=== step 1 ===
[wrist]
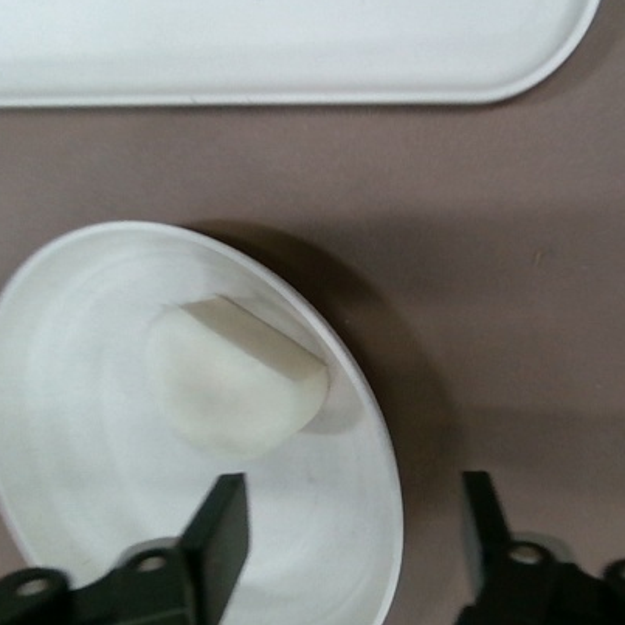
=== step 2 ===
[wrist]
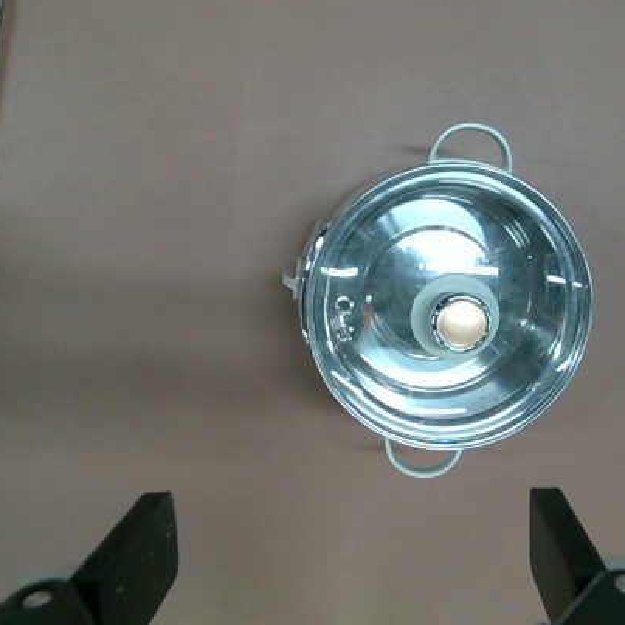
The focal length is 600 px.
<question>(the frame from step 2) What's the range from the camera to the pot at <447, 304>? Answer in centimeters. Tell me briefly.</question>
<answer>Roughly 45cm.</answer>
